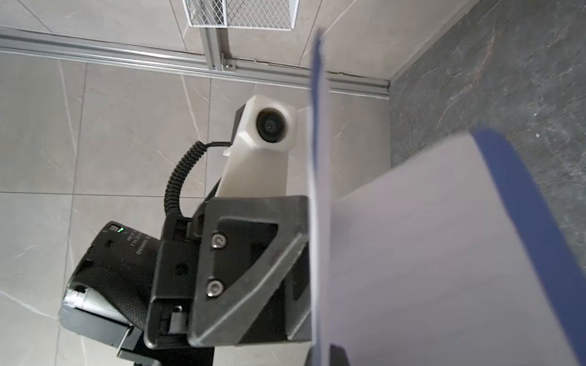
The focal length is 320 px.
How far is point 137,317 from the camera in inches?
8.39

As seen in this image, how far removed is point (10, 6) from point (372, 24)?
63.9cm

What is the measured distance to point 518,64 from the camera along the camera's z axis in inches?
14.60

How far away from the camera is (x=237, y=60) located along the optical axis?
0.748 metres

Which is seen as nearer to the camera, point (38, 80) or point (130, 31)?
point (130, 31)

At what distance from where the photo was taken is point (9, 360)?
25.46 inches

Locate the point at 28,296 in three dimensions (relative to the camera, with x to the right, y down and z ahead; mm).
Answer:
(-489, 199, 662)

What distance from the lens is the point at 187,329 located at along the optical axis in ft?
0.509

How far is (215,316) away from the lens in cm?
13.8

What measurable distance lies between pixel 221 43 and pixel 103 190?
1.228ft

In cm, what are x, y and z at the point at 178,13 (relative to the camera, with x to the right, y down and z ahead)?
(-20.2, -28.8, 60.2)

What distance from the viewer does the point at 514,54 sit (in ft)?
1.239

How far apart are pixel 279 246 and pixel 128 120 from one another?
0.706 m

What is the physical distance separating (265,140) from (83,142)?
2.111 feet

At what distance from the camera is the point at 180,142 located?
0.733 metres

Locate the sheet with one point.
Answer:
(434, 288)

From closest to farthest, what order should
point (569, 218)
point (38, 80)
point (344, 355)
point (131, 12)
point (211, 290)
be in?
point (344, 355)
point (211, 290)
point (569, 218)
point (131, 12)
point (38, 80)

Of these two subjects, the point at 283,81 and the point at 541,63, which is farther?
the point at 283,81
